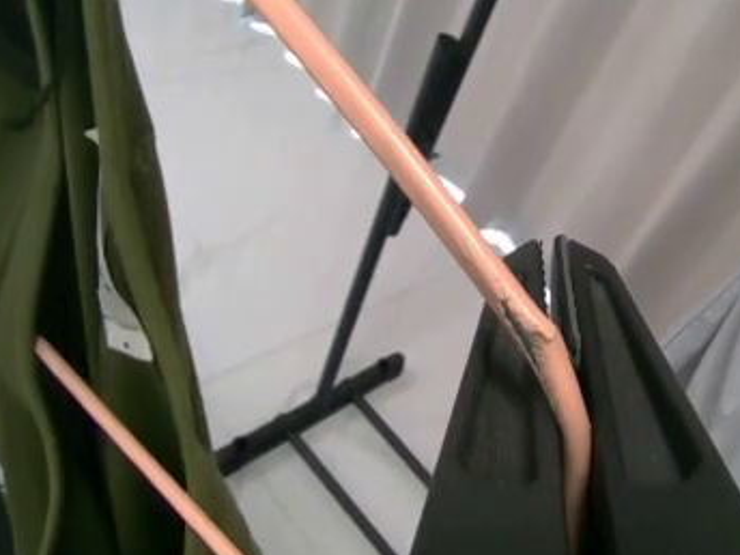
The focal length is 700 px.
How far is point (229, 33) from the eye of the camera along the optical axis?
1967 millimetres

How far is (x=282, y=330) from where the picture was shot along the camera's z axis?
137.4 centimetres

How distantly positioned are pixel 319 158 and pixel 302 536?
0.925 m

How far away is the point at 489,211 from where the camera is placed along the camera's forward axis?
1.648 m

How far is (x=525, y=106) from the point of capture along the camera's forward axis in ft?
4.721

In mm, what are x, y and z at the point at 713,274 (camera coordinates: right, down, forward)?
(672, -7, 1263)

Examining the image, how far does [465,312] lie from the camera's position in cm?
151.8

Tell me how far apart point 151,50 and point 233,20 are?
0.288m

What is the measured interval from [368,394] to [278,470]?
0.225 m

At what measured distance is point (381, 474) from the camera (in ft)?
3.989

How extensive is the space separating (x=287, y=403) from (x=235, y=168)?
23.92 inches

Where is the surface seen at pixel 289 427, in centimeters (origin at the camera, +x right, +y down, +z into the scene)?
(-12.9, 25.3, 121.0)

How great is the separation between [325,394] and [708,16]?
0.926m

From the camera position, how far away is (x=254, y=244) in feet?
4.899

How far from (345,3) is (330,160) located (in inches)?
15.48

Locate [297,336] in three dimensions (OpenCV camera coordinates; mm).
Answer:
(-129, 113, 1371)

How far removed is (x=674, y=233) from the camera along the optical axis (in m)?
1.295

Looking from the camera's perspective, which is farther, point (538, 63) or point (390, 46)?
point (390, 46)

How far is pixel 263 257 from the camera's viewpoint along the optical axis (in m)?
1.479
